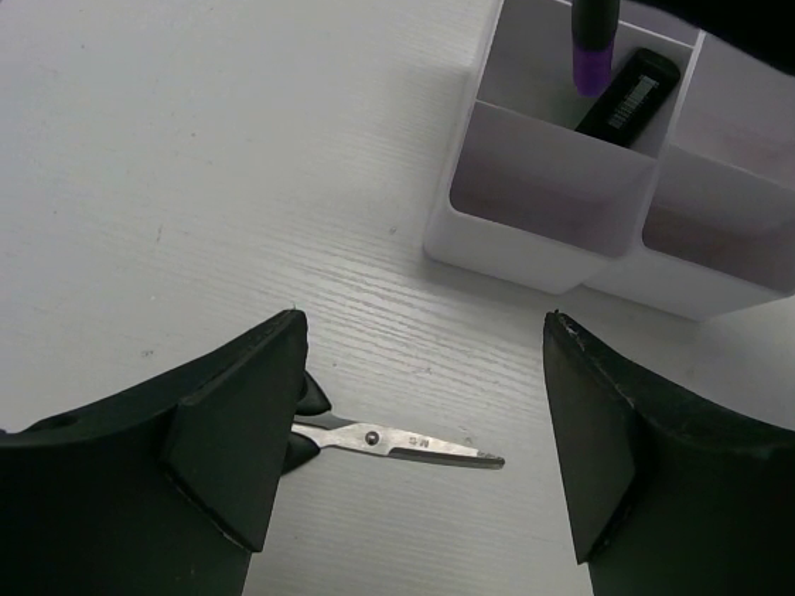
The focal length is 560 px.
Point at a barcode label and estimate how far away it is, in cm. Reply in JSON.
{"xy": [645, 85], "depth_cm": 26.6}
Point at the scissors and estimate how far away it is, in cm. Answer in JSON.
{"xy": [316, 429], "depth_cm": 28.1}
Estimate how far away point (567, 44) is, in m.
0.269
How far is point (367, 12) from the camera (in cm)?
36.4
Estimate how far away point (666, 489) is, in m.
0.066
